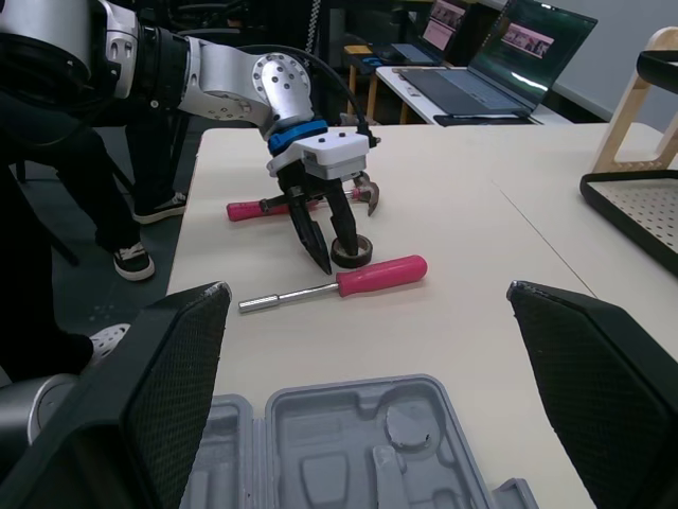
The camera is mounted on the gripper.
Relative to the camera, the spot at x=278, y=392 sits at a depth of 26 centimetres.
Depth-wise, of the spot at x=616, y=323 and the spot at x=519, y=491, the nearer is the spot at x=616, y=323.
In this image, the depth of the spot at x=588, y=419 is roughly 7 centimetres.
Looking at the spot at x=226, y=53 and the spot at x=211, y=142, what sits nearer the lens is the spot at x=226, y=53.
The z-distance from the camera to the spot at x=370, y=334 is 34 centimetres.
The distance separating the spot at x=616, y=323 and the spot at x=519, y=491 is roughly 18 centimetres.
The 3D distance between the spot at x=370, y=334 and the spot at x=588, y=419 comes to 27 centimetres.
